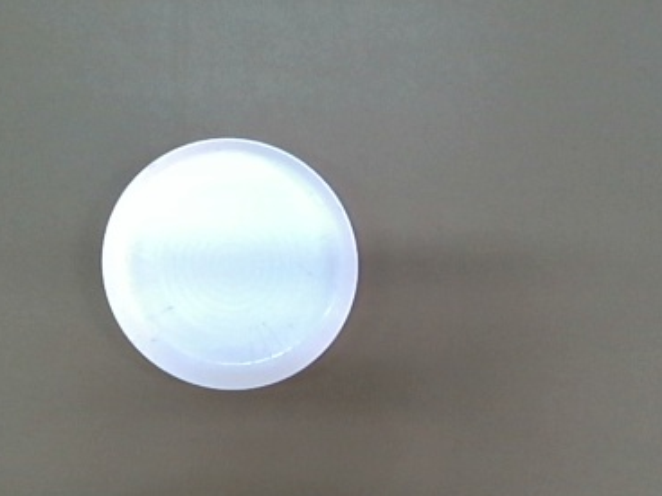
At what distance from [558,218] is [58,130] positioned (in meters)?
0.368

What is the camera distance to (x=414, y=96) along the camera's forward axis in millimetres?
506

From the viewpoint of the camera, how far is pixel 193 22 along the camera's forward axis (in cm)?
49.0

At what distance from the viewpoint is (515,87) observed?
50.9 cm

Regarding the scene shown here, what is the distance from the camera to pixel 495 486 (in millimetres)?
556

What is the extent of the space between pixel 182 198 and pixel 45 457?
9.41 inches

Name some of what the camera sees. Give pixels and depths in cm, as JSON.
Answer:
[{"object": "pale pink plate", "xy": [231, 261], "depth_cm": 51.2}]

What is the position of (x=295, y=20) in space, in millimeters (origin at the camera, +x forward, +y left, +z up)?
(493, 25, 155)

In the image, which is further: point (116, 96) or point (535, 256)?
point (535, 256)

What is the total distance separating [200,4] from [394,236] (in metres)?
0.211

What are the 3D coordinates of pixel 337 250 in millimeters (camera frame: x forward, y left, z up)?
(508, -4, -3)

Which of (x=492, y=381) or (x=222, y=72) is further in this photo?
(x=492, y=381)

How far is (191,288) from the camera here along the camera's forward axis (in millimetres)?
513

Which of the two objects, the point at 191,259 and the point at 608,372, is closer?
the point at 191,259

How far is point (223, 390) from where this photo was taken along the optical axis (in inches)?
20.98

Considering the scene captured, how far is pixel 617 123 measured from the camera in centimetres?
51.6

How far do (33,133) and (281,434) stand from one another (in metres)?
0.291

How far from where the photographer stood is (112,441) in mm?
535
